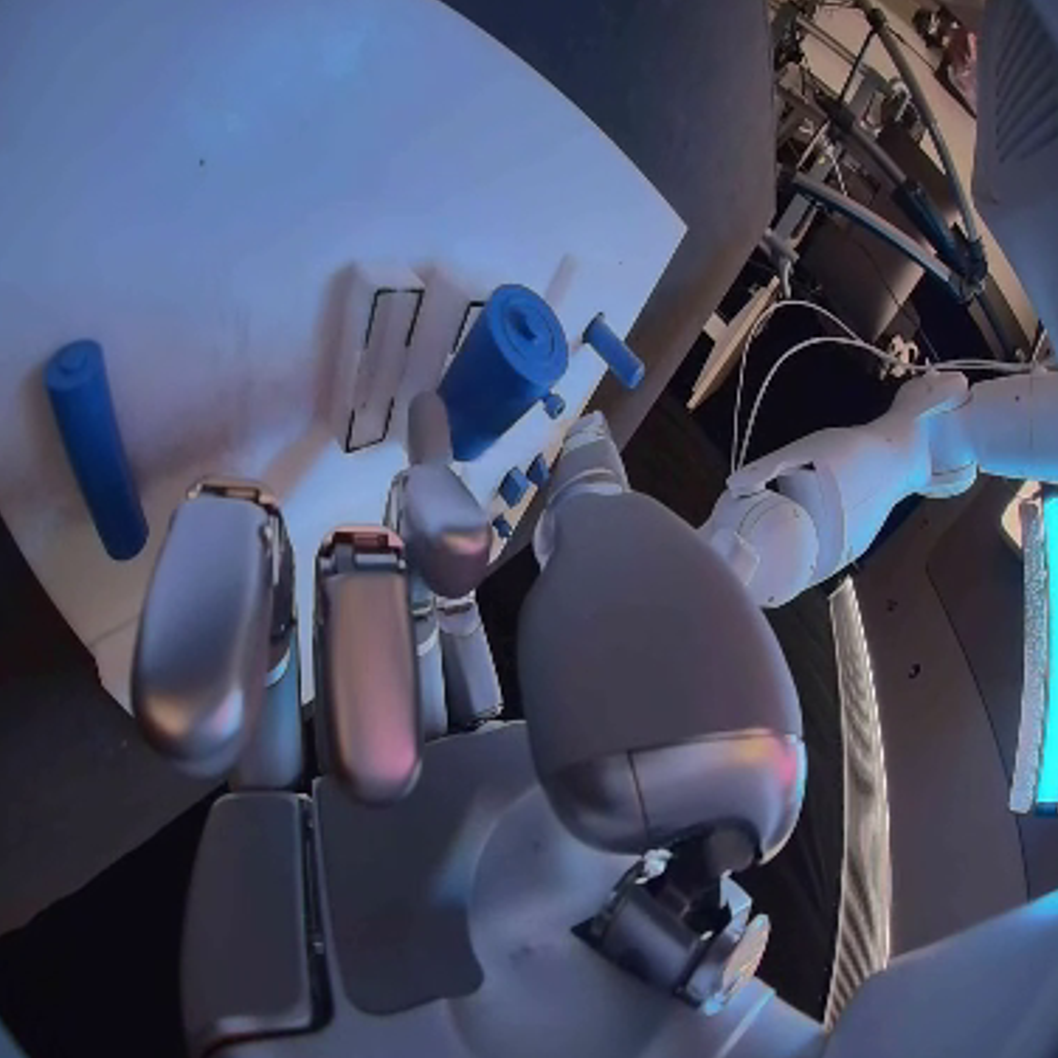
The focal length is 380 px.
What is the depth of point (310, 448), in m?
0.134
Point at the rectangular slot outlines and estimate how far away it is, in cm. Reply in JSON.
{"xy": [386, 367], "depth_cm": 12.1}
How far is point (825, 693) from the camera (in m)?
1.665
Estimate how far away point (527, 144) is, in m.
0.112
